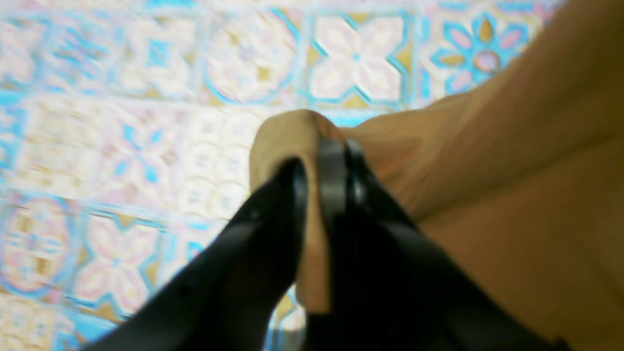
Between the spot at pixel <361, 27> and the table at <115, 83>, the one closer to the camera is the spot at pixel <361, 27>.
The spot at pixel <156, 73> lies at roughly 29.4 centimeters from the camera.
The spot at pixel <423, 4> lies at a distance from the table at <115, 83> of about 26.6 centimeters.
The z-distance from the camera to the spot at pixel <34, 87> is 33.8 centimeters.
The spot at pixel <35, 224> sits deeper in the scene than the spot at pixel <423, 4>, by 6.2 centimeters.
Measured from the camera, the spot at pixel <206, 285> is 6.4 centimeters away.
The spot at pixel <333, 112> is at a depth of 23.9 centimeters.
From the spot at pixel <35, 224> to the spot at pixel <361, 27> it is 32.1 centimeters.
